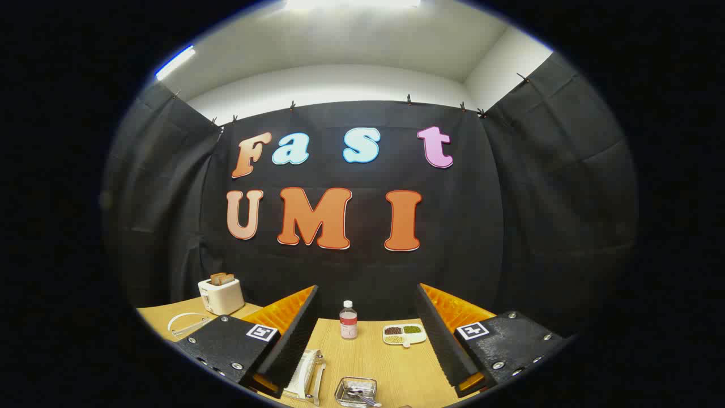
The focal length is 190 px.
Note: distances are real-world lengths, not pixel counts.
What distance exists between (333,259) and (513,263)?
2.815 ft

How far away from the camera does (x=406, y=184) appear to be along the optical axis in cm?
82.5

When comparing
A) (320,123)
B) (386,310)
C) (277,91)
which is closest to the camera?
(386,310)

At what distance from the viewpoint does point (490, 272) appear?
708 mm

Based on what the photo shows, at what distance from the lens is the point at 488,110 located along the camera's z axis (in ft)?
2.775

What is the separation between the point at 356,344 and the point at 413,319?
28.1 centimetres

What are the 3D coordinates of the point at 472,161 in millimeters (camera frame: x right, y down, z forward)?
(554, -302, 834)

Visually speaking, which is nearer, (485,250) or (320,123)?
(485,250)

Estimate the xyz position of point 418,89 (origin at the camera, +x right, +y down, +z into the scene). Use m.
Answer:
(0.429, -1.182, 1.197)

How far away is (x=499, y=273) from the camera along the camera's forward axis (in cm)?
70.3

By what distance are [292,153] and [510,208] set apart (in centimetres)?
118.4

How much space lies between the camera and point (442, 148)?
0.862 metres

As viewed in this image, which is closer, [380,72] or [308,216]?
[308,216]

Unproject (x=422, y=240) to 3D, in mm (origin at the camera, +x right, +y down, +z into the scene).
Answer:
(235, 144, 766)

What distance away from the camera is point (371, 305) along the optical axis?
714mm

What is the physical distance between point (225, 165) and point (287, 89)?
967mm

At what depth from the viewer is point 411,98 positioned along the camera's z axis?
3.778ft

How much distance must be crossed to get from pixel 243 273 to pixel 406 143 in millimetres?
1167

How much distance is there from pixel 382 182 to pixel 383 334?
0.716 meters

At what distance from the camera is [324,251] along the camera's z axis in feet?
2.547

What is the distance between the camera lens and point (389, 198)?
0.811 metres

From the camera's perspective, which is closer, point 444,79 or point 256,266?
point 256,266

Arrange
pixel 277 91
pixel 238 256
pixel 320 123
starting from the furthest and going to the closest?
pixel 277 91, pixel 320 123, pixel 238 256
